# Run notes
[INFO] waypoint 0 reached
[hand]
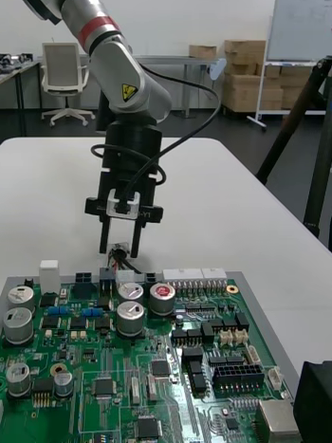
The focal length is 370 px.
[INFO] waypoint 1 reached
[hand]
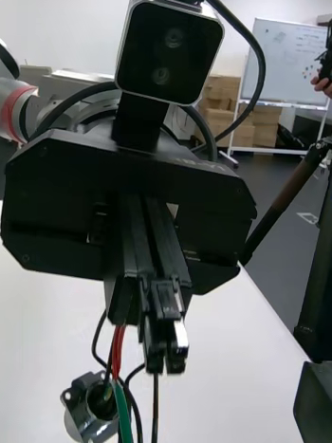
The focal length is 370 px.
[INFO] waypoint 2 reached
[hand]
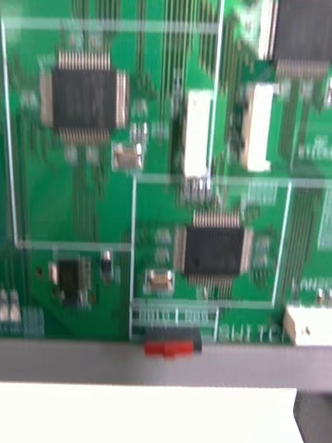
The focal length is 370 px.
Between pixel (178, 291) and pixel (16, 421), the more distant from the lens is pixel (16, 421).
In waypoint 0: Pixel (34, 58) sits 164 in from the camera.
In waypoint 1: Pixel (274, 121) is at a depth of 194 in.
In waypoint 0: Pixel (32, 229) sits 26 in from the camera.
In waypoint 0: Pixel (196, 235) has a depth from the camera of 27 in.
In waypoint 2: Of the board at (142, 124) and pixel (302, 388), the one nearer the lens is the board at (142, 124).
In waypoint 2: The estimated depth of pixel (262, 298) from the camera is 3 in.
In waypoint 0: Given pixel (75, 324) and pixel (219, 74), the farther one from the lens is pixel (219, 74).
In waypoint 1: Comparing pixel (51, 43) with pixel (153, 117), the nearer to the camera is pixel (153, 117).
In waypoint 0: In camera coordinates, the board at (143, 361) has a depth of 9 in.
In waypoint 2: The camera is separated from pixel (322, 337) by 3 in.
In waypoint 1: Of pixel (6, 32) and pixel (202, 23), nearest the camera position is pixel (202, 23).
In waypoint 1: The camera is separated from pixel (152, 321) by 4 in.
